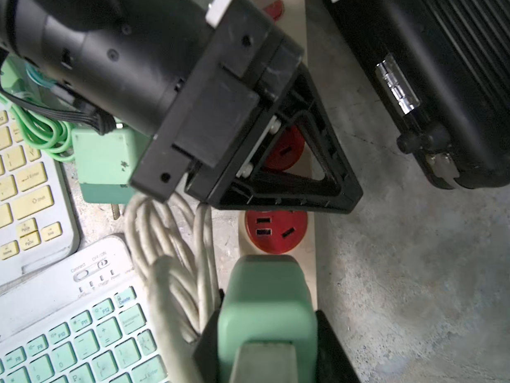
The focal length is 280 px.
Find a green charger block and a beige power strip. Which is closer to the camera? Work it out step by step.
Green charger block: pixel (267, 312), depth ~ 7.0 cm
Beige power strip: pixel (305, 253), depth ~ 16.6 cm
Depths: 7.0 < 16.6
Answer: green charger block
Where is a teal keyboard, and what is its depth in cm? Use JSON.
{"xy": [79, 367], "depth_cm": 18.6}
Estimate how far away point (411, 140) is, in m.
0.171
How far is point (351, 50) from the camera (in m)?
0.207
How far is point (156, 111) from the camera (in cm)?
10.3
